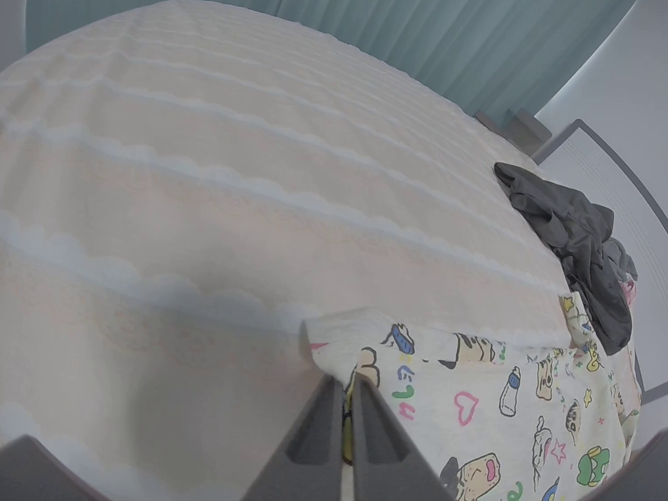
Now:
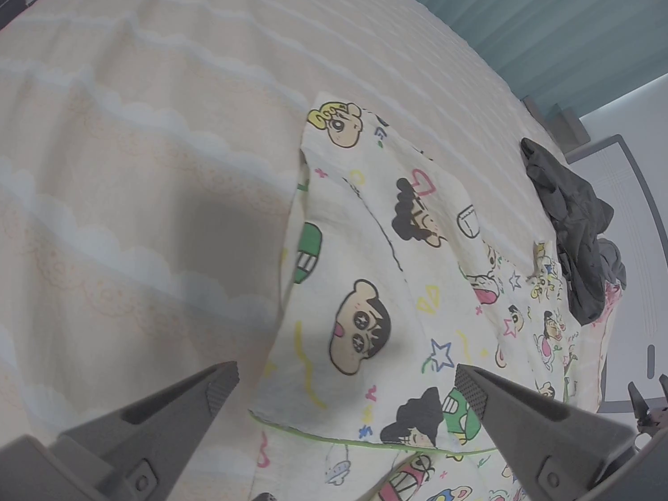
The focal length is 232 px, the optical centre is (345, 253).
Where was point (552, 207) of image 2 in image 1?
[550, 236]
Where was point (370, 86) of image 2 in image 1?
[268, 185]
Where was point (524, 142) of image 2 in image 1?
[497, 167]
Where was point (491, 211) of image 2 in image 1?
[496, 307]
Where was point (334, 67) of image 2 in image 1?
[200, 174]
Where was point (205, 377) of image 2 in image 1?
on the gripper
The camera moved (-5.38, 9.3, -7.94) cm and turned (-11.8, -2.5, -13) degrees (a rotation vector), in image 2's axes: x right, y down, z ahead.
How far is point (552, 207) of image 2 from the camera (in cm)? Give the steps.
Match in image 1: (550, 236)
Lens distortion: too large to triangulate
Depth by eye ~ 41.3 cm
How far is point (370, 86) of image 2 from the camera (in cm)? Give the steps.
Match in image 1: (268, 185)
Lens distortion: too large to triangulate
Depth by eye ~ 20.6 cm
